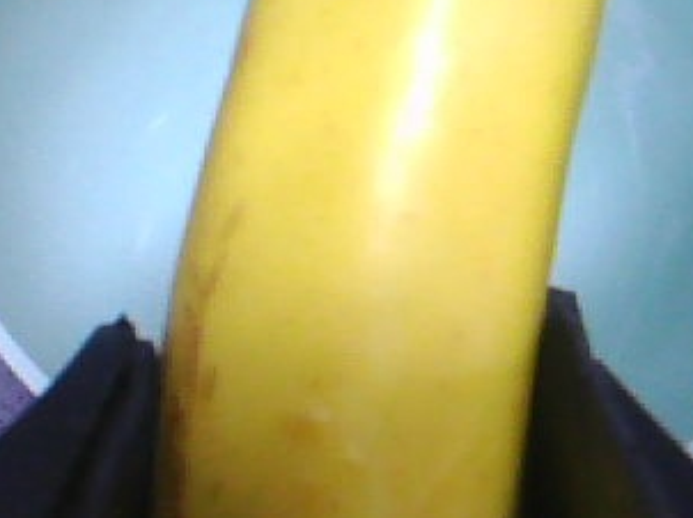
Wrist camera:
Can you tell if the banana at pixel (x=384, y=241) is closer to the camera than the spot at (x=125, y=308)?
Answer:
yes
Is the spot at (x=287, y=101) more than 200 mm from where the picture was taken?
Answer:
no
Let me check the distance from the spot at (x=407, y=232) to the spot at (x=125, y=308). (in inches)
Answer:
8 in
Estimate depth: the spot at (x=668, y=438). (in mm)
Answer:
99 mm
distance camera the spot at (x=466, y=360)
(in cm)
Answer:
10 cm
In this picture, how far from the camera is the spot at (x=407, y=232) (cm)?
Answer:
10 cm
